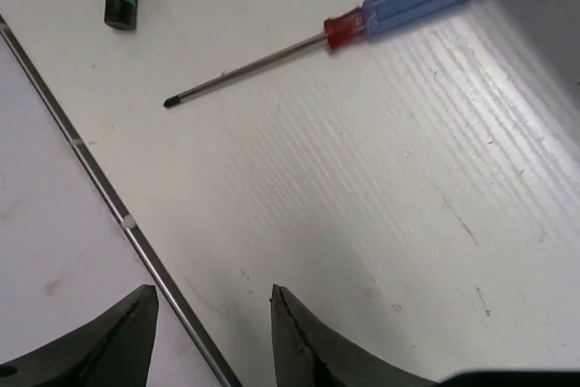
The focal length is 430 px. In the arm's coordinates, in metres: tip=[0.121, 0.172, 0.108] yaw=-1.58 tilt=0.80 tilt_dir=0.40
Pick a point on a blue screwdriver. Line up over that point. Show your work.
Blue screwdriver: pixel (330, 35)
Where the gripper would land: (287, 249)
Error right in the image ≈ 0.021 m
Error up in the image ≈ 0.107 m
Image right, in the arm's axes = (cos(yaw), sin(yaw)) = (cos(-1.58), sin(-1.58)) = (-0.009, -1.000)
Image up, in the arm's axes = (-sin(yaw), cos(yaw)) = (1.000, -0.009)
Move = error right × image right + error up × image up = 0.021 × (-0.009, -1.000) + 0.107 × (1.000, -0.009) = (0.107, -0.022) m
Target = tip + move = (0.121, 0.172) + (0.107, -0.022) = (0.228, 0.150) m
Distance to move = √(0.107² + (-0.022)²) = 0.109 m
Lined up to begin with (within 0.02 m)? 0.109 ≥ 0.02, so no
